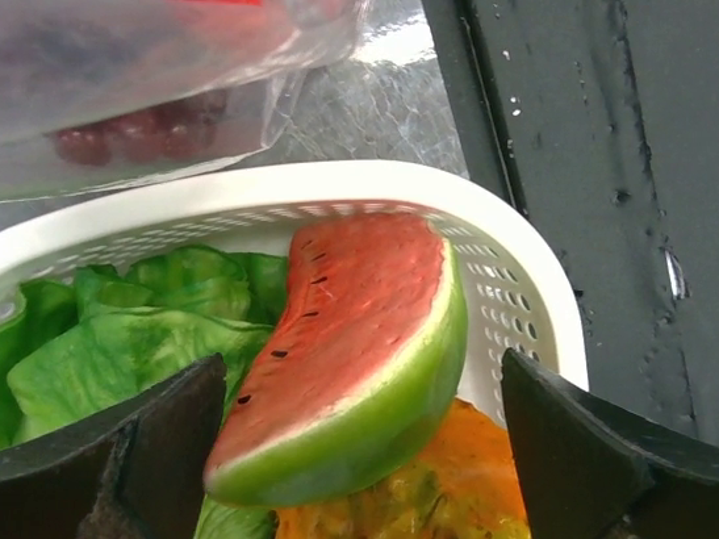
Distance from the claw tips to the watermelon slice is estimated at 1.2 in.
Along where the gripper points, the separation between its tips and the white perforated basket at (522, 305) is 1.6 in.
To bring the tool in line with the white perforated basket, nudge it right.
